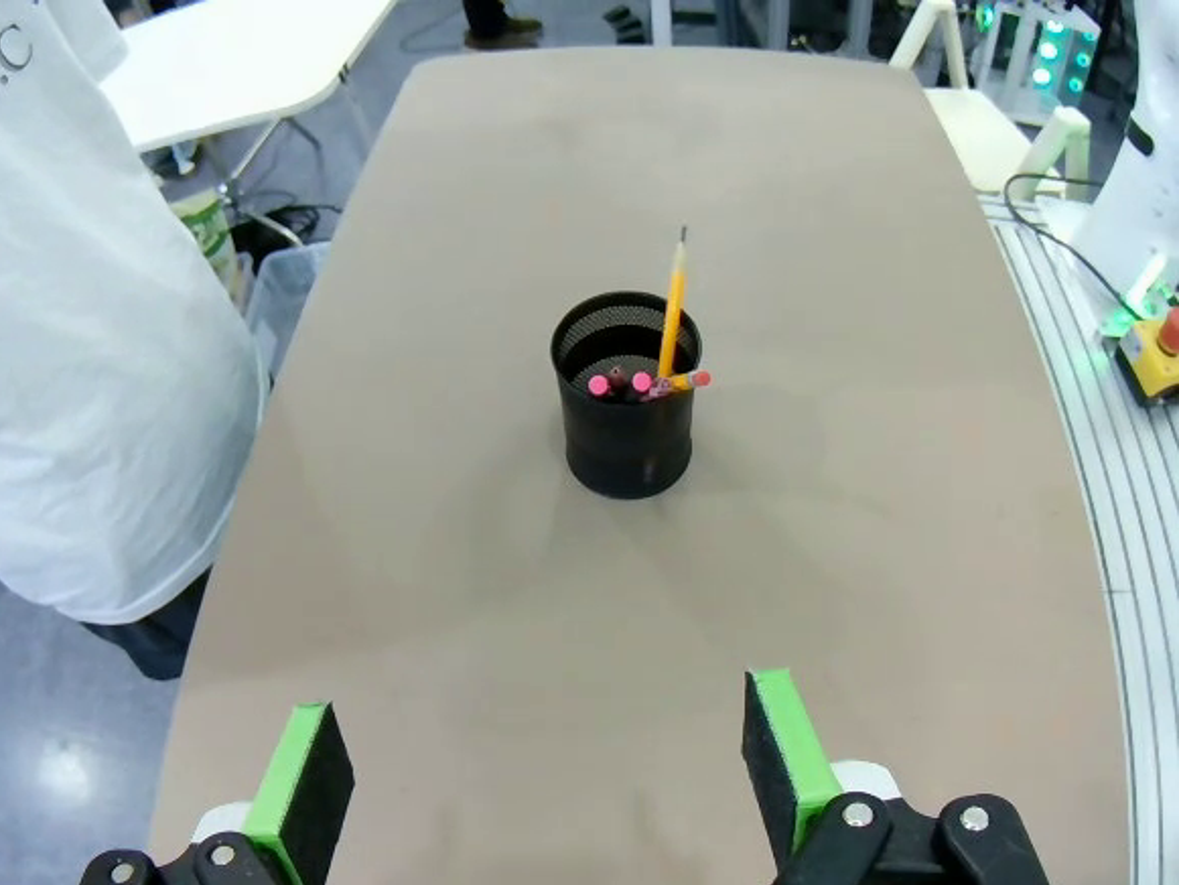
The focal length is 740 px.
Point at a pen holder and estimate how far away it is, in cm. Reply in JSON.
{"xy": [626, 445], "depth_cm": 40.7}
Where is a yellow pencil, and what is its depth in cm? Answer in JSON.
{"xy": [672, 319], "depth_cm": 37.7}
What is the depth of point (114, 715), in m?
1.444
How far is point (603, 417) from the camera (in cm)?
38.5
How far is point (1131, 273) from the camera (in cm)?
60.2
